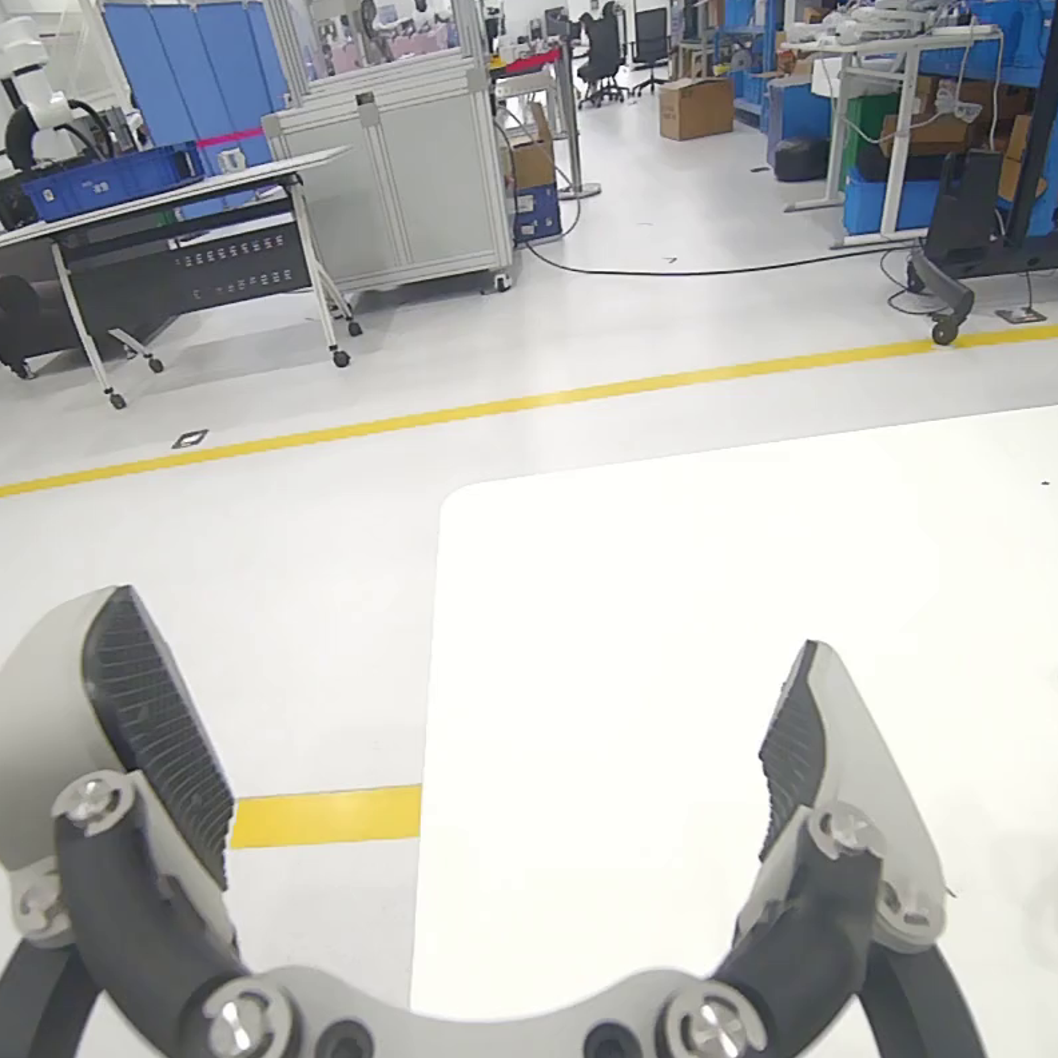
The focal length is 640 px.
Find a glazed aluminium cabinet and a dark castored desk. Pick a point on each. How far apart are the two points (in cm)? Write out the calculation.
Glazed aluminium cabinet: at (404, 172), depth ≈ 265.1 cm
Dark castored desk: at (193, 263), depth ≈ 239.2 cm
Difference across the image ≈ 93.5 cm
Depth difference = 265.1 − 239.2 = 25.9 cm
Total distance = √(difference across the image² + depth difference²) = √(93.5² + 25.9²) = 97.0 cm
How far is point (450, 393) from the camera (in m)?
2.208
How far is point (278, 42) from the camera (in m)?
2.317
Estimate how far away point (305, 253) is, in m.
2.372
